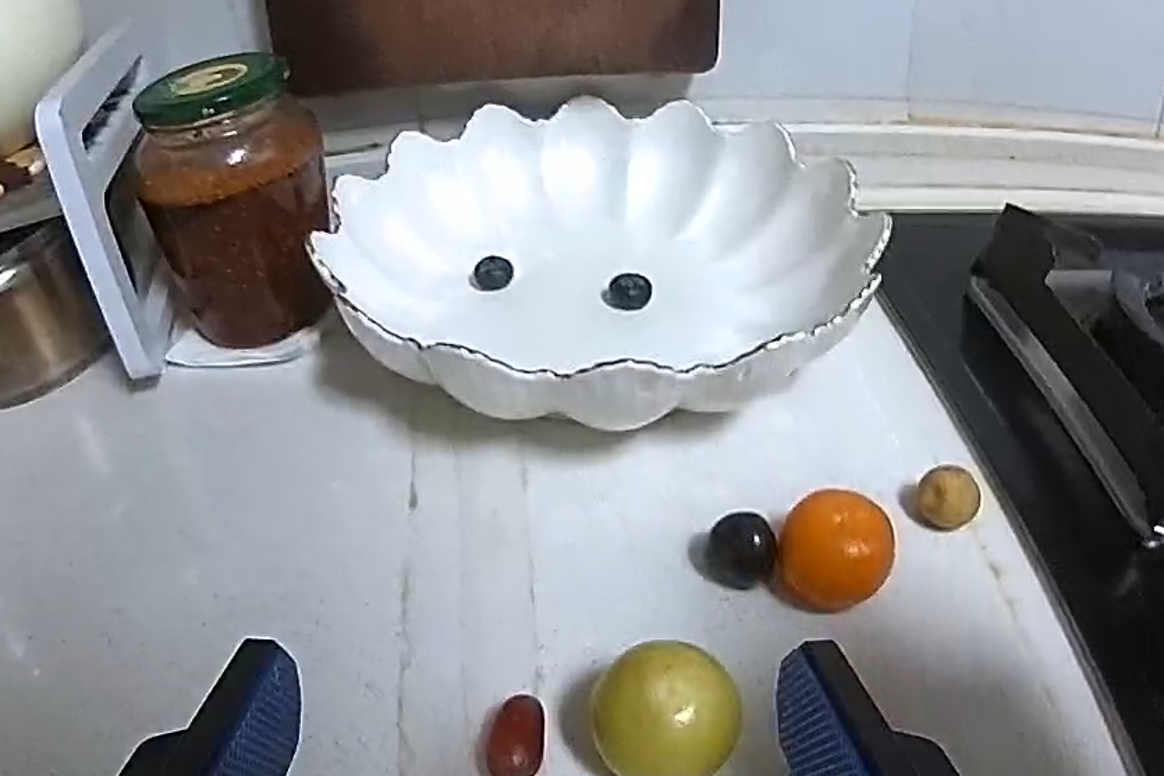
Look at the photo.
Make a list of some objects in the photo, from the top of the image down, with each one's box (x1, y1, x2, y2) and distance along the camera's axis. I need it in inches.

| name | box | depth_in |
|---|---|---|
| glass jar | [132, 54, 330, 348] | 15.0 |
| white scalloped bowl | [310, 98, 890, 430] | 18.9 |
| dark purple fruit | [705, 511, 778, 589] | 12.1 |

